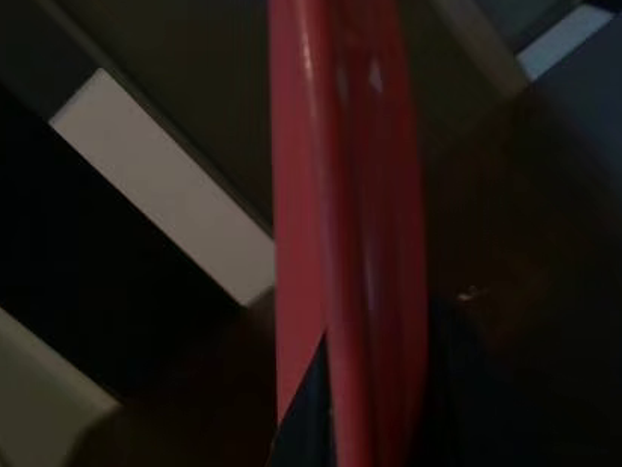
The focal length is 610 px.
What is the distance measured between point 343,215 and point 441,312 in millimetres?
36

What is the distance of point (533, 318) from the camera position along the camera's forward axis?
351 millimetres

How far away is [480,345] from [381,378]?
0.084 ft

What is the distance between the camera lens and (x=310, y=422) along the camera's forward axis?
74mm

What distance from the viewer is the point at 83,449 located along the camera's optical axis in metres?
0.780

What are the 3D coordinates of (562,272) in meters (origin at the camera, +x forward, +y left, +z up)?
(0.362, -0.150, -0.023)

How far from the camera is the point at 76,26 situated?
88.2 cm

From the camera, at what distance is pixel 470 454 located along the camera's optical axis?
0.229ft

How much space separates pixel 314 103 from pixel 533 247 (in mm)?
370

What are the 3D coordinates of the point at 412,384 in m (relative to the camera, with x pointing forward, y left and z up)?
(0.077, -0.013, -0.019)

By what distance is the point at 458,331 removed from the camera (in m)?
0.088

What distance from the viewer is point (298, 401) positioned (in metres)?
0.078

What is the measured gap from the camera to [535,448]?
0.071 metres

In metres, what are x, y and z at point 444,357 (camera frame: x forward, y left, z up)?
(0.083, -0.018, -0.017)

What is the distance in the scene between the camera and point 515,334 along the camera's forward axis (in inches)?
13.84
